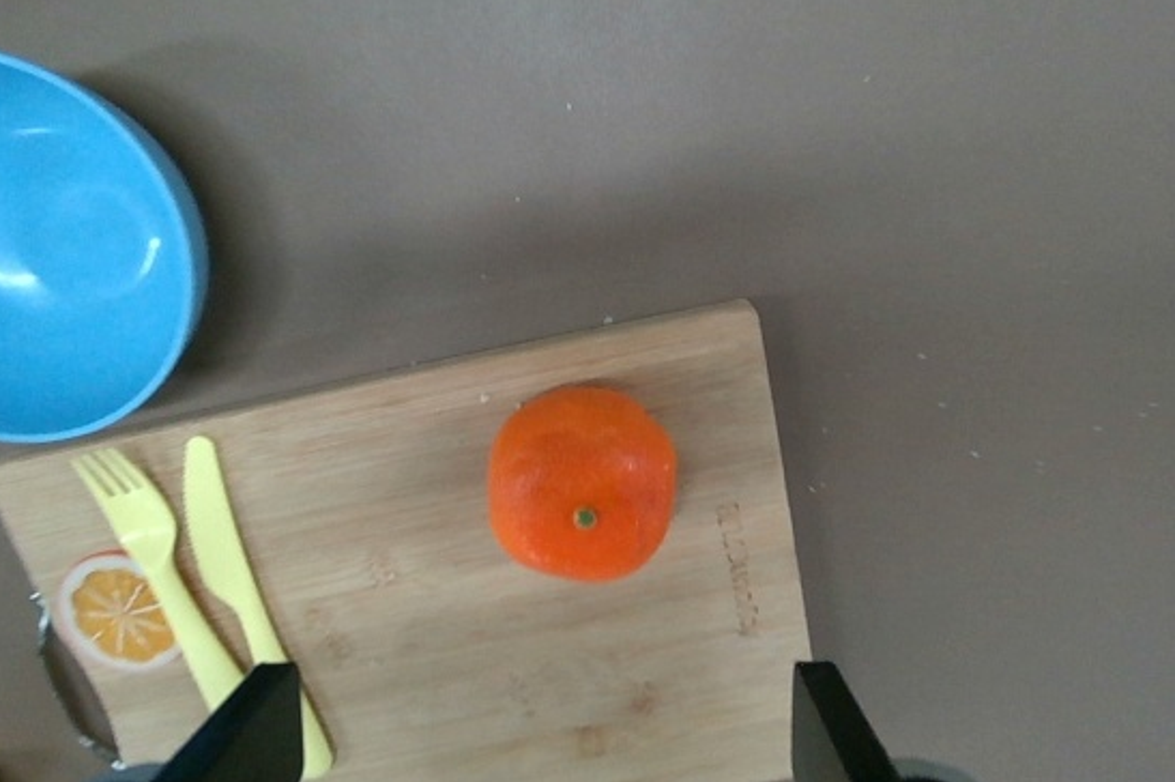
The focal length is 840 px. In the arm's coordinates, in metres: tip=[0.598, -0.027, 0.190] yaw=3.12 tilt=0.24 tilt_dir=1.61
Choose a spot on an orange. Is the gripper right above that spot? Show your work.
Orange: at (585, 484)
Going straight down, the gripper lands at: (567, 403)
Offset right in the image ≈ 0.006 m
Offset up in the image ≈ -0.022 m
Image right, in the arm's axes = (cos(yaw), sin(yaw)) = (cos(3.12), sin(3.12)) = (-1.000, 0.022)
Image up, in the arm's axes = (-sin(yaw), cos(yaw)) = (-0.022, -1.000)
Move = offset right * image right + offset up * image up = 0.006 * (-1.000, 0.022) + (-0.022) * (-0.022, -1.000) = (-0.006, 0.022) m
Target = tip + move = (0.598, -0.027) + (-0.006, 0.022) = (0.592, -0.005) m
Distance to move = sqrt((-0.006)^2 + 0.022^2) = 0.023 m
Lined up (within 0.02 m)? 0.023 >= 0.02, so no
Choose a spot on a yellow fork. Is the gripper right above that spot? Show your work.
Yellow fork: at (155, 561)
Going straight down, the gripper lands at: (567, 403)
Offset right in the image ≈ -0.176 m
Offset up in the image ≈ -0.076 m
Image right, in the arm's axes = (cos(yaw), sin(yaw)) = (cos(3.12), sin(3.12)) = (-1.000, 0.022)
Image up, in the arm's axes = (-sin(yaw), cos(yaw)) = (-0.022, -1.000)
Move = offset right * image right + offset up * image up = -0.176 * (-1.000, 0.022) + (-0.076) * (-0.022, -1.000) = (0.178, 0.072) m
Target = tip + move = (0.598, -0.027) + (0.178, 0.072) = (0.776, 0.045) m
Distance to move = sqrt(0.178^2 + 0.072^2) = 0.192 m
Lined up (within 0.02 m)? 0.192 >= 0.02, so no
